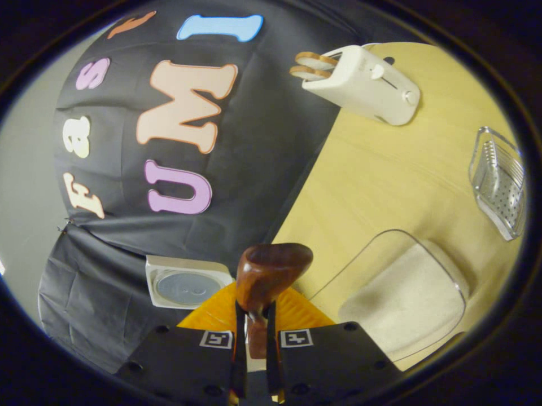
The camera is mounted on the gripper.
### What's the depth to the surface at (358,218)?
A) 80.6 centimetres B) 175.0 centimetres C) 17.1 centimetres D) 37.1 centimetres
D)

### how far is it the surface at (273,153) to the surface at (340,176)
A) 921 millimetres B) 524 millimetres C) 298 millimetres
C)

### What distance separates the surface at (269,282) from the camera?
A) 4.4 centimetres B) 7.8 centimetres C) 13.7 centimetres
B)

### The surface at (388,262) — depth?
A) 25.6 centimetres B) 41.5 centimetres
A)

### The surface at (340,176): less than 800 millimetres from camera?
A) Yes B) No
A)

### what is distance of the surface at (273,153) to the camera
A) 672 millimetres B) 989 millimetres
A)

